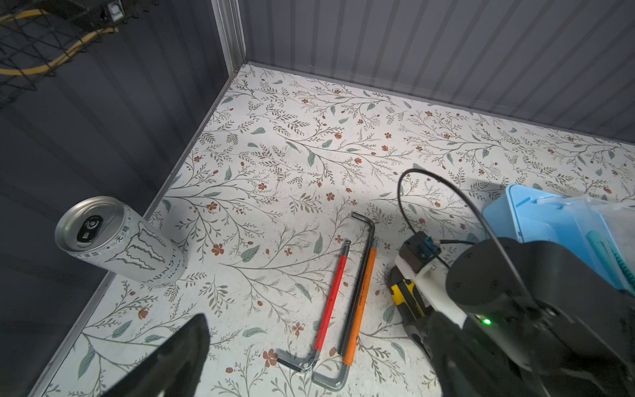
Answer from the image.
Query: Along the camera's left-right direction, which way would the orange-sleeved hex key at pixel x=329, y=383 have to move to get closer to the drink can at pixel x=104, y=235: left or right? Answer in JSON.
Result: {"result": "left"}
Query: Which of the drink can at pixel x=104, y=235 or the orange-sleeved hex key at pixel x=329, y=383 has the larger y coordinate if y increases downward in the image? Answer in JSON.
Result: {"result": "the orange-sleeved hex key"}
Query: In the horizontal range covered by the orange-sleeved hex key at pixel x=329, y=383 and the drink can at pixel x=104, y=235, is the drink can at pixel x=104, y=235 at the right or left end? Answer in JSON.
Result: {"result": "left"}
